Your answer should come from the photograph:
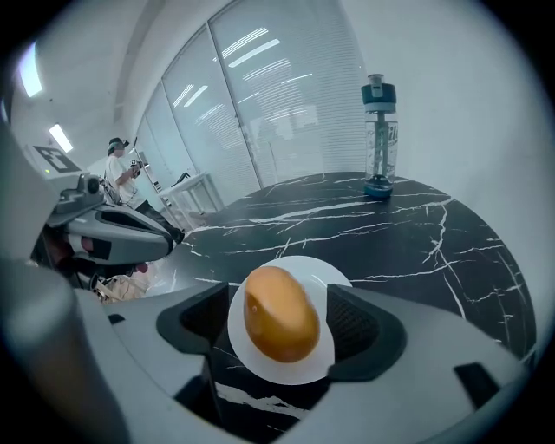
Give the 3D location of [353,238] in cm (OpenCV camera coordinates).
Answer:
(12.6, 3.1, 20.0)

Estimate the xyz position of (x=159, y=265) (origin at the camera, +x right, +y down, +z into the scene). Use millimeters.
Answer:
(-324, 125, 277)

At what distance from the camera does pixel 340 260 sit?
0.176 meters

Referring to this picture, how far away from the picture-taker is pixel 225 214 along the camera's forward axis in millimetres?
403

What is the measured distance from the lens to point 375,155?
0.723 feet

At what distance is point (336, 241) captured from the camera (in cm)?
20.6

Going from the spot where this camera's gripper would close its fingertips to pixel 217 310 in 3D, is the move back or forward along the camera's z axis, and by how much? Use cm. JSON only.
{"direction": "back", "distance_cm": 4.3}

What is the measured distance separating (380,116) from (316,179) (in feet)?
0.926

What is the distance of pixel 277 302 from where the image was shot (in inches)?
3.39

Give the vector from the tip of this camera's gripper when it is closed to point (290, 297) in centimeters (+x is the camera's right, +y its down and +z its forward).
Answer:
(1.7, 0.5, -1.5)

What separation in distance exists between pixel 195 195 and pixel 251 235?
229.3 cm

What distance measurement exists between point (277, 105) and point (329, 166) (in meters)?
0.652

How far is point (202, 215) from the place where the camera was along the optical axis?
222.1 cm

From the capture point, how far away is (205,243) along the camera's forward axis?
0.305 meters

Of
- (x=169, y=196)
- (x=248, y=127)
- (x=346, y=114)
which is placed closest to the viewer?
(x=346, y=114)

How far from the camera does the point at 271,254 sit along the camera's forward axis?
0.222 meters

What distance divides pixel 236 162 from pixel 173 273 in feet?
4.541

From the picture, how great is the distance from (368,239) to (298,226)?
132 mm

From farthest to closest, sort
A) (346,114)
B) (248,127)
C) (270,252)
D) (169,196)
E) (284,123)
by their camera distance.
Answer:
(169,196)
(248,127)
(284,123)
(346,114)
(270,252)

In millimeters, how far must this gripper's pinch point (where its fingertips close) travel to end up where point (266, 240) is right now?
150

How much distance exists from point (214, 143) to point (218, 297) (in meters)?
1.715

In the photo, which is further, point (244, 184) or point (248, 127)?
point (244, 184)

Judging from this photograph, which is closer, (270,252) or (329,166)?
(270,252)

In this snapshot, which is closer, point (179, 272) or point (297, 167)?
point (179, 272)

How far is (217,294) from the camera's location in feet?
0.224

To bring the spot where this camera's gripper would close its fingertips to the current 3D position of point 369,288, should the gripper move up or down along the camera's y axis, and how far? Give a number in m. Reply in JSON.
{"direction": "down", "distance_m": 0.031}

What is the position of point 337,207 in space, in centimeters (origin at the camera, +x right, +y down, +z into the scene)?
(13.5, -2.9, 27.9)
